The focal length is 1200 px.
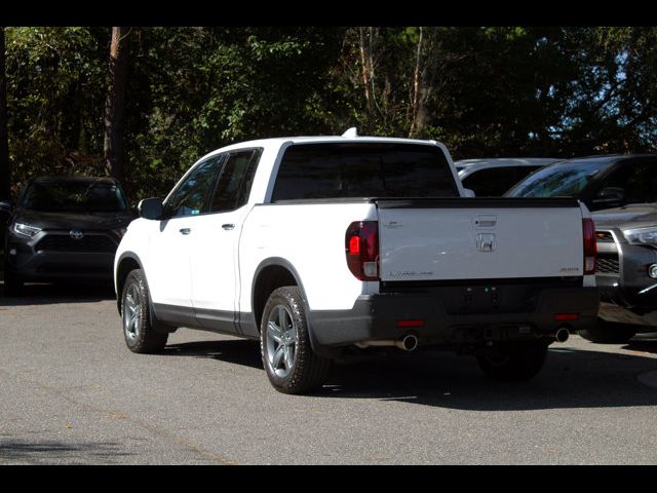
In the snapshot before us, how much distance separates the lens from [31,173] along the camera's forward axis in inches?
1135

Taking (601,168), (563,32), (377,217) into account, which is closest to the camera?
(377,217)

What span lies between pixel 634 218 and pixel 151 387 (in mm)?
4668

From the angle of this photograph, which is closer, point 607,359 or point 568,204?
point 568,204

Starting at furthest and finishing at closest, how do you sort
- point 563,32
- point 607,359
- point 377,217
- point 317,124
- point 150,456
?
point 563,32 → point 317,124 → point 607,359 → point 377,217 → point 150,456

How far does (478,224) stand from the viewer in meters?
8.33

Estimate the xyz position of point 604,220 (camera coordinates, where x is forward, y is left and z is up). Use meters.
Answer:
(11.09, -2.54, 0.24)

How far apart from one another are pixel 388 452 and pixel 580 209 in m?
2.91

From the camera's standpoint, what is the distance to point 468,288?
832cm

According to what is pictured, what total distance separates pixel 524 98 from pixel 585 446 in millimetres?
30474

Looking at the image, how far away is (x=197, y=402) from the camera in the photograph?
8.57 meters

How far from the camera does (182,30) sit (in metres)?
30.1

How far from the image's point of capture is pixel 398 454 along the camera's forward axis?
6684 mm

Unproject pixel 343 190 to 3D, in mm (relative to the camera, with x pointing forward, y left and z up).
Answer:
(9648, -120, 449)

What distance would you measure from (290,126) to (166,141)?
5922 millimetres

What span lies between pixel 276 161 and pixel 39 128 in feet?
70.4

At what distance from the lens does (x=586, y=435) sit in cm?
725

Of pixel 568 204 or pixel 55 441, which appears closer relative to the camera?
pixel 55 441

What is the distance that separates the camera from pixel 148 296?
11.1 m

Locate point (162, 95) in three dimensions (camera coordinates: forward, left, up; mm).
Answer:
(31812, 4389, 4008)

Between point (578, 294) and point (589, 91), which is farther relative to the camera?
point (589, 91)

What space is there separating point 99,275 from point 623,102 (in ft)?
84.3

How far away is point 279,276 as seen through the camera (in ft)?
29.9
